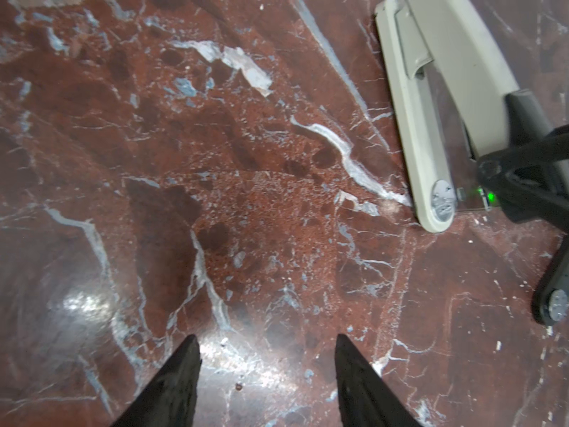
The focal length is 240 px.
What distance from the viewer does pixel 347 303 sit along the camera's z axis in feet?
0.54

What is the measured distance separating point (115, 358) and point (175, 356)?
0.06 meters

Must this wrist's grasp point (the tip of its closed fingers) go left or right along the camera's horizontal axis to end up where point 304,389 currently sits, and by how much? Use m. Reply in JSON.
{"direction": "right", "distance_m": 0.020}

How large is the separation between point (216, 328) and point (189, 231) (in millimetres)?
52

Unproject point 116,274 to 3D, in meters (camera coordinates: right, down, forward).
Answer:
(-0.082, 0.028, 0.110)

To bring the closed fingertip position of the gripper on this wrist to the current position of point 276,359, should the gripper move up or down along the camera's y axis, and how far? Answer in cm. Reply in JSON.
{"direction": "down", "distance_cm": 3.2}

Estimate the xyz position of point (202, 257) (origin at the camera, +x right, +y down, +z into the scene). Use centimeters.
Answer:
(-4.4, 2.2, 12.6)

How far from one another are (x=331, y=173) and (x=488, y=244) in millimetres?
168

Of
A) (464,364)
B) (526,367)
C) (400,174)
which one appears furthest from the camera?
(526,367)

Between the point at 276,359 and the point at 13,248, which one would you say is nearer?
the point at 13,248

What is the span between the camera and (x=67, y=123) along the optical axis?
0.10 meters

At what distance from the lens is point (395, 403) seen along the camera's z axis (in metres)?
0.07

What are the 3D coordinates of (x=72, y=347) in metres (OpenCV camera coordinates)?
(-0.098, 0.058, 0.103)

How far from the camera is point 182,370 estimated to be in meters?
0.07

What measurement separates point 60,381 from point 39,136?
0.10 m

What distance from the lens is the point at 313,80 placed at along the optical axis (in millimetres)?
153

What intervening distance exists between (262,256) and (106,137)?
0.321 feet

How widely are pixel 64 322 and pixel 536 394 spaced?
0.40 m

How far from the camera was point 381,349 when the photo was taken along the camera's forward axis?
177 mm

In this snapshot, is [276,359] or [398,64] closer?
[276,359]

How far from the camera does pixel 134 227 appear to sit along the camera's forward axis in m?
0.11

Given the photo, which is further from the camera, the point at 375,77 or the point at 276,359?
the point at 375,77

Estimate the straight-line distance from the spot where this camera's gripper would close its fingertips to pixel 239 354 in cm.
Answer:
5.1

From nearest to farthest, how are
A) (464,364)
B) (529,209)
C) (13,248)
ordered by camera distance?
(13,248), (529,209), (464,364)

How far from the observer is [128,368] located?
0.11 m

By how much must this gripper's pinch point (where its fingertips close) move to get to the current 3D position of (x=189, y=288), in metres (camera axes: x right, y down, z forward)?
(-0.043, -0.014, 0.030)

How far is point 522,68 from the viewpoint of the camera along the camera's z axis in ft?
0.79
